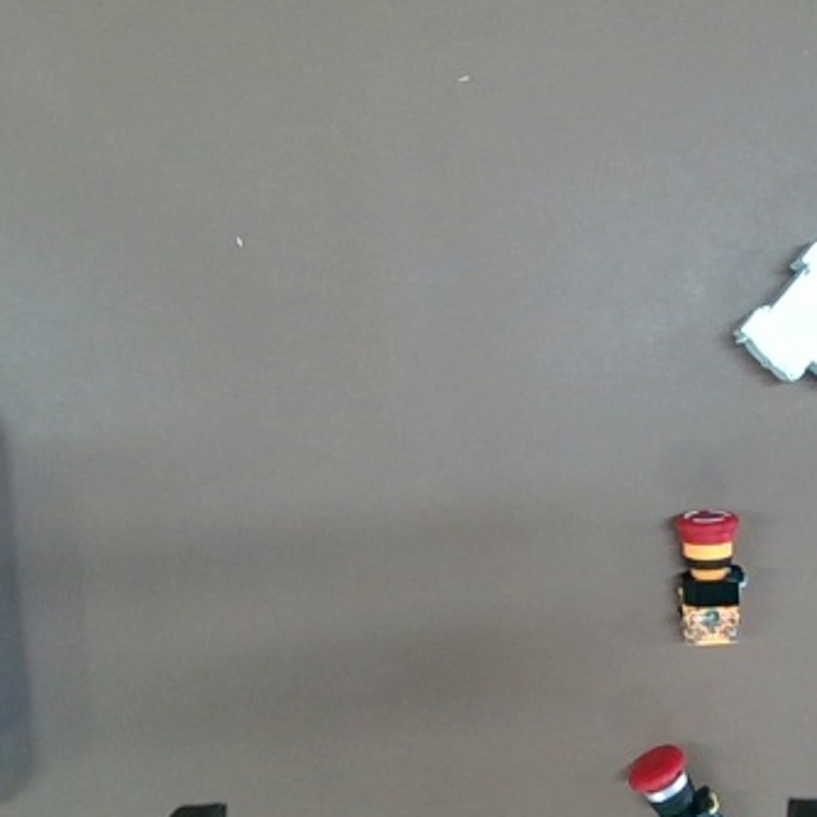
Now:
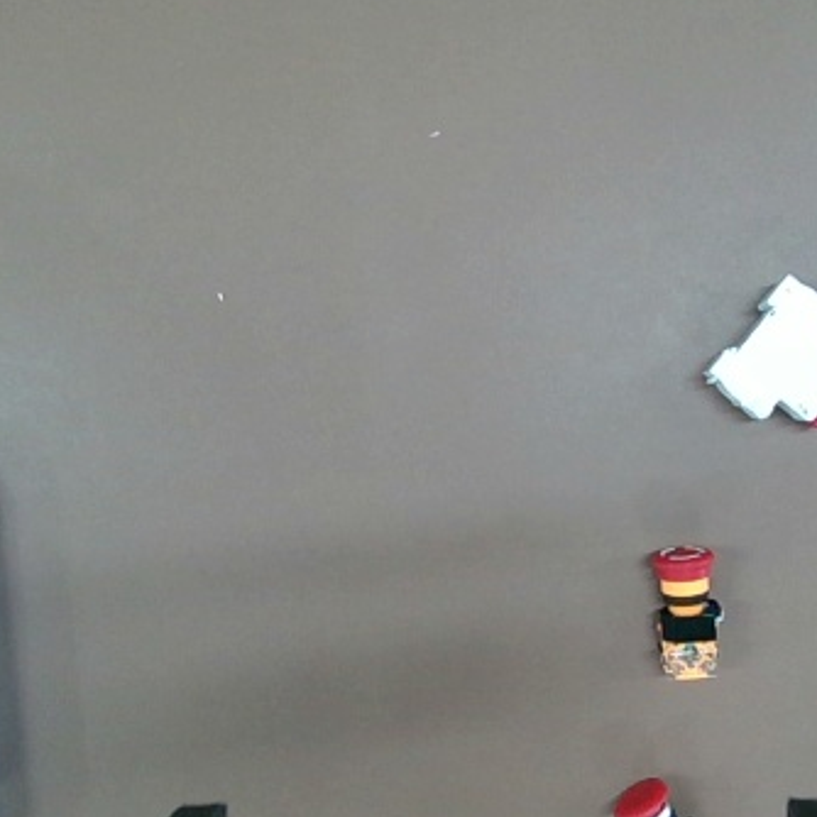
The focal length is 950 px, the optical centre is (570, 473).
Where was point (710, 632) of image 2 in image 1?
[733, 597]
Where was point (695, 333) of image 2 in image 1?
[726, 292]
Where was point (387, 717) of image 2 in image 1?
[400, 677]
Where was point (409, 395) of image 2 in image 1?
[431, 347]
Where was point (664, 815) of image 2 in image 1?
[679, 783]
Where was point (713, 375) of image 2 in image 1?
[743, 334]
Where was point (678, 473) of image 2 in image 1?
[704, 435]
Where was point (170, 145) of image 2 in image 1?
[190, 83]
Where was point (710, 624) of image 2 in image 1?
[733, 590]
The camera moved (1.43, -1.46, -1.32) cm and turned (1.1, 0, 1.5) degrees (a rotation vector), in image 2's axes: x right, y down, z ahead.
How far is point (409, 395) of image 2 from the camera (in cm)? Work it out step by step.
Match in image 1: (431, 347)
Lens distortion: small
With the camera's turn undone = (431, 347) rotated by (-1.1, 0, -1.5) degrees = (428, 369)
Shift in y = 369 − 395 = -26 px
Pixels from centre = 369 − 473 = -104 px
Depth = (focal length × move down − pixels from centre × move ahead) / shift = (950 × (-1.46) − (-104) × (-1.32)) / (-26) = (-1387 − 137.28) / (-26) = -1524.28 / (-26) = 58.6 cm
